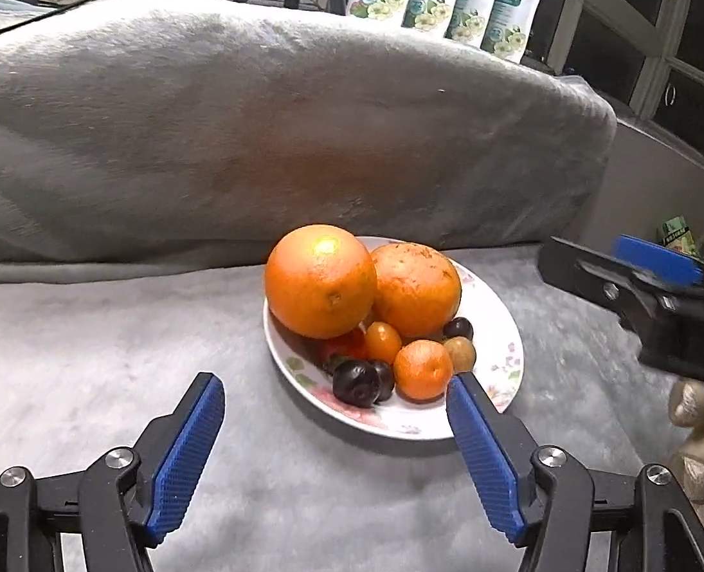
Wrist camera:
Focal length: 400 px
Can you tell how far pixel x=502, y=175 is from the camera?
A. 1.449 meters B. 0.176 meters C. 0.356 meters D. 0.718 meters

C

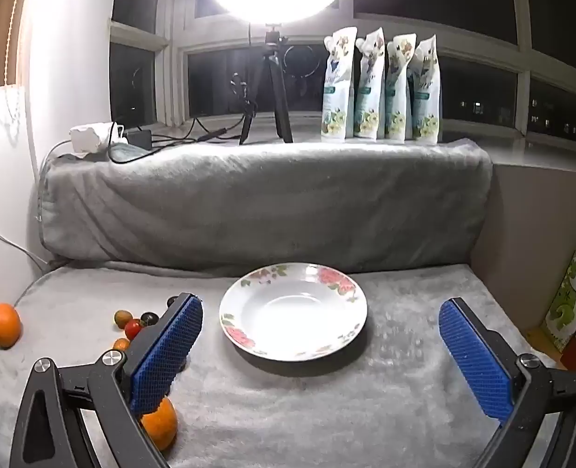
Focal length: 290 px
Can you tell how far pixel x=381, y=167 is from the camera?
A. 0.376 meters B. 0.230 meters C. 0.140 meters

A

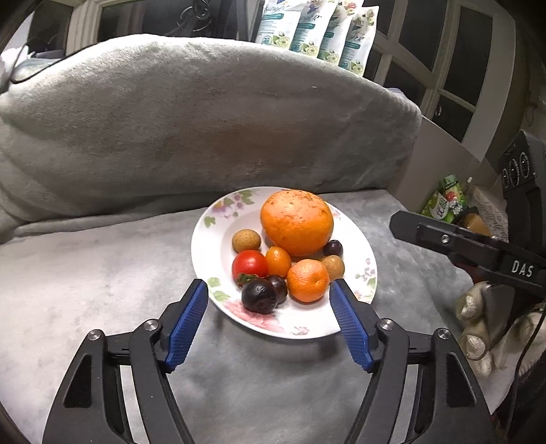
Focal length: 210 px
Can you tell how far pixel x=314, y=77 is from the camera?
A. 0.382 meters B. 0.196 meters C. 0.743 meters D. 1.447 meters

B

